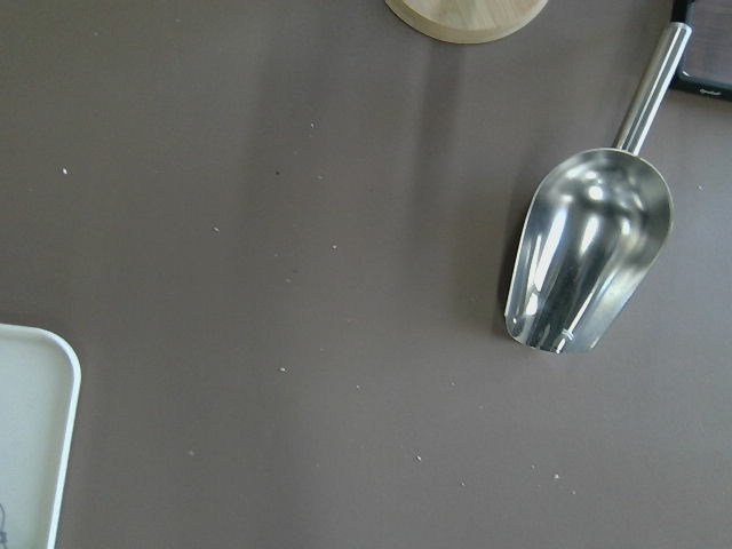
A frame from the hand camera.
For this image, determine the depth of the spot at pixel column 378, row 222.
38.9 centimeters
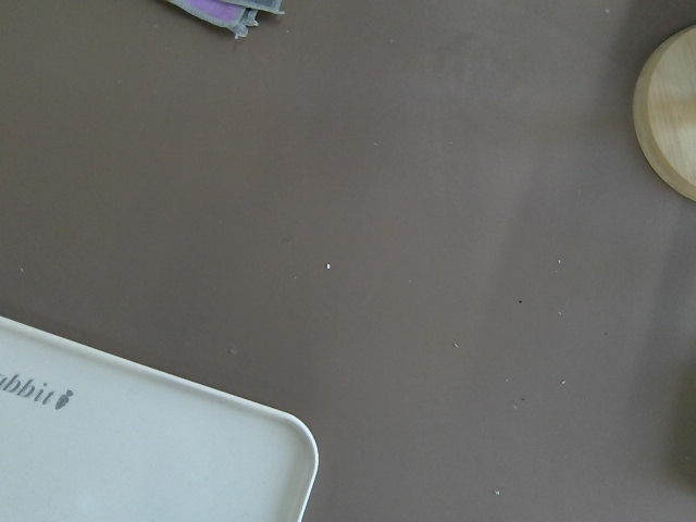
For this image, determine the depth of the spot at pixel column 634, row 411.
38.1 centimeters
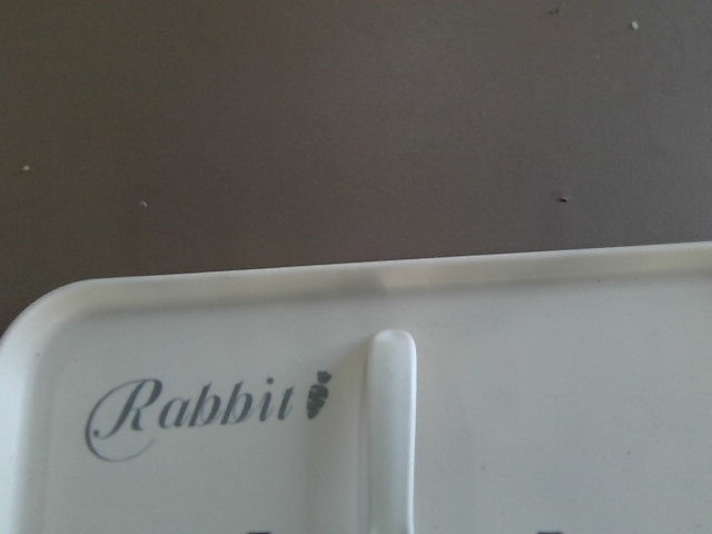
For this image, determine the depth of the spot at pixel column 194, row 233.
20.7 centimeters
